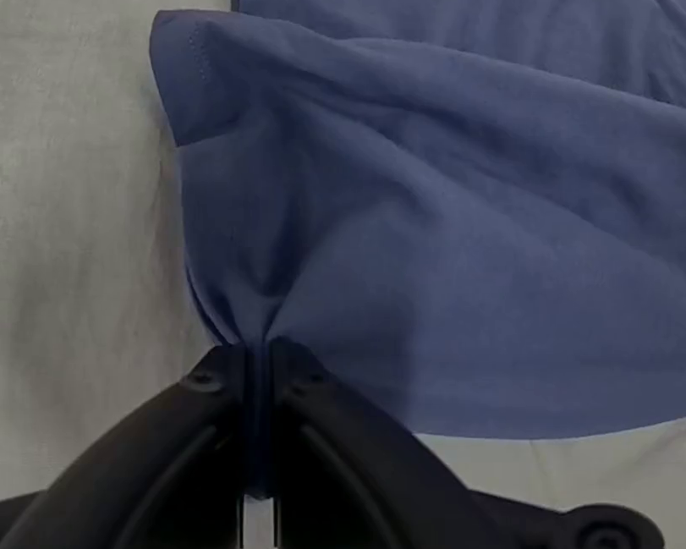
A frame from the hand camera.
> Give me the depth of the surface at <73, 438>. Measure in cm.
Roughly 12.1 cm
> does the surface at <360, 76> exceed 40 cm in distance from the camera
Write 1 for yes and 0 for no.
0
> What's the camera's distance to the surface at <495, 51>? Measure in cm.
Roughly 20.0 cm
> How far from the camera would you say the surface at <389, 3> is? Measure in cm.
Roughly 18.9 cm
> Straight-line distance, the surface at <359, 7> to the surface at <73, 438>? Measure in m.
Roughly 0.194 m
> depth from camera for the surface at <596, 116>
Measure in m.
Roughly 0.195 m
